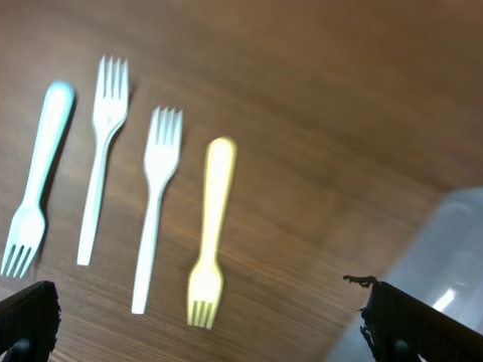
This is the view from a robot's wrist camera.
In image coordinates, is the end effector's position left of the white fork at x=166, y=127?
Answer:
no
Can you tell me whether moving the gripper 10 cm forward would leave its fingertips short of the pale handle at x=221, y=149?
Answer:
yes
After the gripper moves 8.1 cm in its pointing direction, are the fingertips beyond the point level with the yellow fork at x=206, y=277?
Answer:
no
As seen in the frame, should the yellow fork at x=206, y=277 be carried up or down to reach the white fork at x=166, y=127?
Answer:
up
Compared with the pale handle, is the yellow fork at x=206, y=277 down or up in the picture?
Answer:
down
